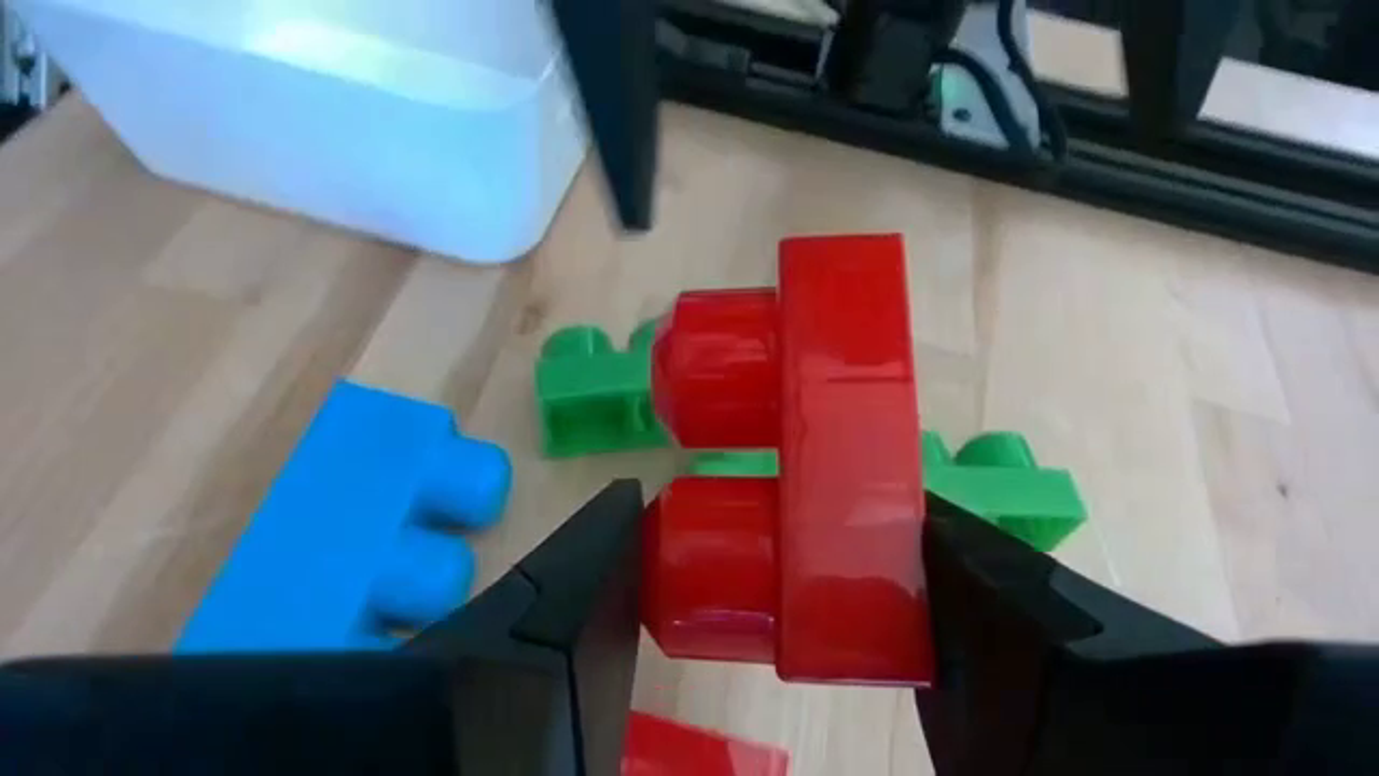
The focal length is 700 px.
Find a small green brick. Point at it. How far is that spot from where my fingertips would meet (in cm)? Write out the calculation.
Where the fingertips would meet: at (760, 509), depth ≈ 10.9 cm
Small green brick: at (595, 410), depth ≈ 22.9 cm
Forward = object depth - fingertip depth = 22.9 - 10.9 = 12.0 cm
Right of the fingertips ≈ -4.2 cm
Down from the fingertips ≈ -1.2 cm
Total distance = √(forward² + right² + down²) = √(12.0² + (-4.2)² + (-1.2)²) = 12.8 cm
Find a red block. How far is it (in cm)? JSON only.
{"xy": [783, 574], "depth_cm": 8.6}
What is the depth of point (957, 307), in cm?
30.5
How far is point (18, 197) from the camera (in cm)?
27.3
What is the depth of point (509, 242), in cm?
27.6
